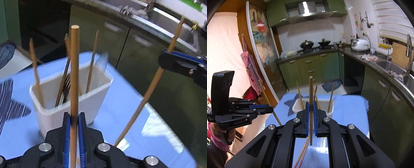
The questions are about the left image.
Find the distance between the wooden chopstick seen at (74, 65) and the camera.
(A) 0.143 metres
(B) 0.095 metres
(B)
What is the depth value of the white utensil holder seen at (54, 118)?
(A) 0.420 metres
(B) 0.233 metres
(B)
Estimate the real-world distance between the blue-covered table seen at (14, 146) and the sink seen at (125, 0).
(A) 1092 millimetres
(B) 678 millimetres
(A)
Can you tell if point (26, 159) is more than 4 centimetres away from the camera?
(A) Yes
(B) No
(A)
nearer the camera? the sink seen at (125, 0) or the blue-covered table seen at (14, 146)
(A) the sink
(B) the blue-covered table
(B)
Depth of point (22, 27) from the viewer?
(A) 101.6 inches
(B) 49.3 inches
(B)
